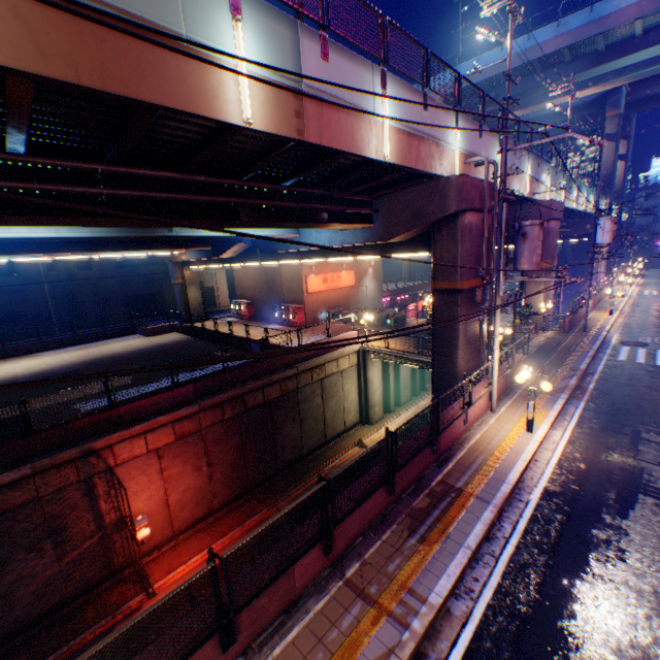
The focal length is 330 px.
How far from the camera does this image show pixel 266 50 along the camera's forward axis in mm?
7141

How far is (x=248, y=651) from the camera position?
5645mm

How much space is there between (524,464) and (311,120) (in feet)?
37.4

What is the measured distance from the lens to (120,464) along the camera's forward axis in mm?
13594

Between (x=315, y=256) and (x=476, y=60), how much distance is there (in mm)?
34779

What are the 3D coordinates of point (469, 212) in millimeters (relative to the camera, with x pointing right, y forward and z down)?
(5759, 13602, -4824)

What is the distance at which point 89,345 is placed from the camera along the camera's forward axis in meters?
29.3

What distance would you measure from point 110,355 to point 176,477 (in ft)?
49.3

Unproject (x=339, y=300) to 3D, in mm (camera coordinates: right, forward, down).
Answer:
(1006, 33875, -3017)

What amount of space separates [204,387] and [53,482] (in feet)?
20.7

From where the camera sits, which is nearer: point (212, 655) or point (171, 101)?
point (212, 655)

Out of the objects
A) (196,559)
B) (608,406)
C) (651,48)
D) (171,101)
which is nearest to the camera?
(171,101)

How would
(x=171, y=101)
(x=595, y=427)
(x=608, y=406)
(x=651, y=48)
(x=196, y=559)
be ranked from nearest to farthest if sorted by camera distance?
(x=171, y=101) → (x=595, y=427) → (x=608, y=406) → (x=196, y=559) → (x=651, y=48)

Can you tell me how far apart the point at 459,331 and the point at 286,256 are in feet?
43.6

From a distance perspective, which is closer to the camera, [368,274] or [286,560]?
[286,560]

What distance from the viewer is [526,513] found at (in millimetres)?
8445

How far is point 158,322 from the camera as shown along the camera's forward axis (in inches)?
1651

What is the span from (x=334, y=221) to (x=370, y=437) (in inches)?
608

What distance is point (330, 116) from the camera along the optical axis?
8.67 m

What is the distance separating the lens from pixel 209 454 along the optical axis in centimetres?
1642

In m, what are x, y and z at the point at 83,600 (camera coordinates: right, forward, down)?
(-9.75, 13.02, 10.68)

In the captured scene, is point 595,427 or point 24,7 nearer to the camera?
point 24,7

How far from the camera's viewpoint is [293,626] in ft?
19.7
